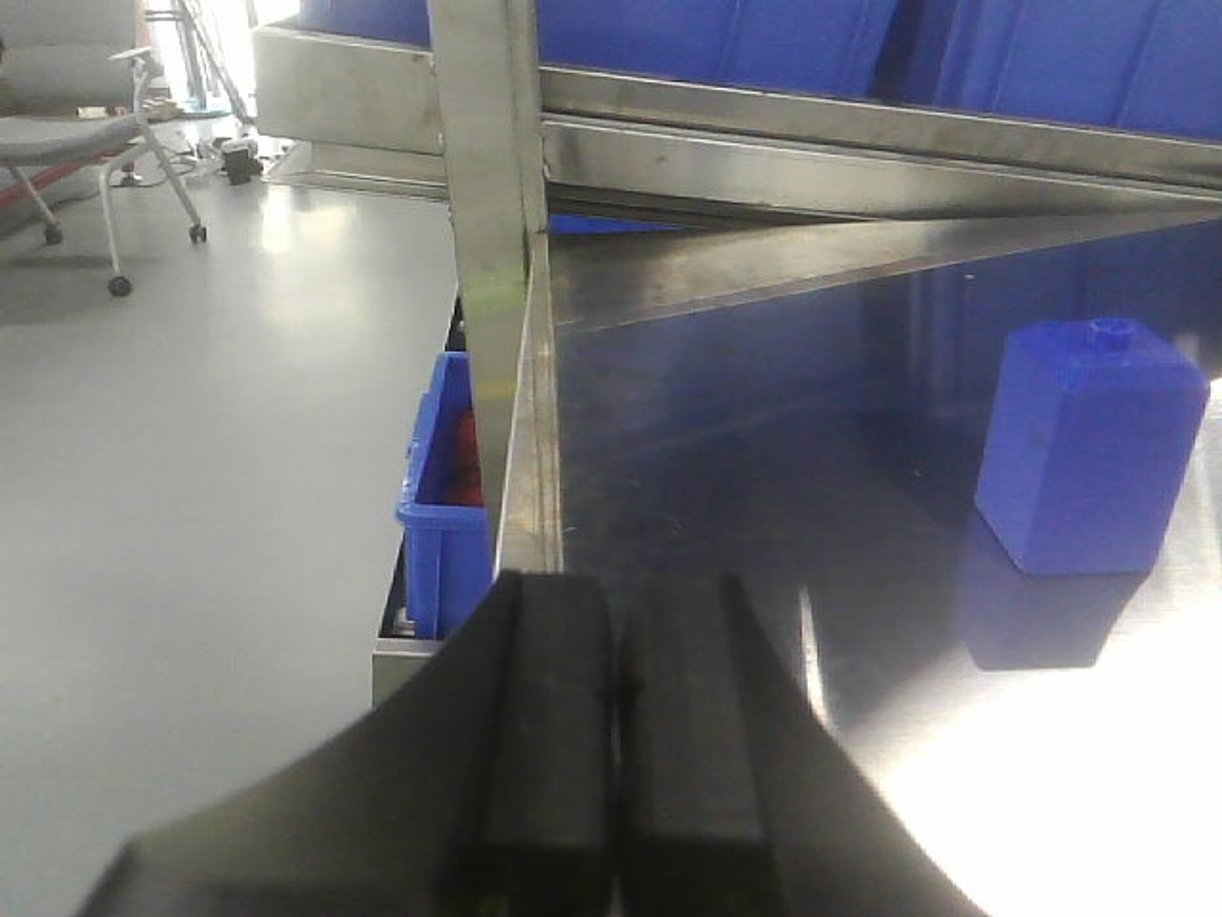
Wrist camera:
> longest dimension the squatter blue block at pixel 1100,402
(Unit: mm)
Somewhere around 79 mm.
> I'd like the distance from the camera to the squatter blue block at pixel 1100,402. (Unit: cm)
26.8 cm.
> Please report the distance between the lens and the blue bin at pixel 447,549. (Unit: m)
Roughly 0.901 m from the viewpoint.
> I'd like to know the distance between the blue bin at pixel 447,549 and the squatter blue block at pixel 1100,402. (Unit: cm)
approx 70.5 cm
